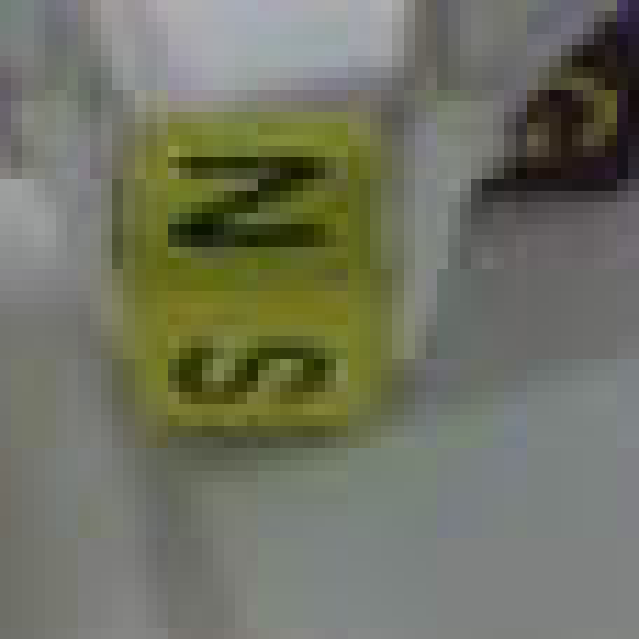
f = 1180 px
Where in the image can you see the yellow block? (x=252, y=285)
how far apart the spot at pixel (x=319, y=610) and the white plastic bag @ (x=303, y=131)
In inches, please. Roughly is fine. Not found.
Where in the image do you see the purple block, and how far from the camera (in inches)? (x=577, y=106), 7 in
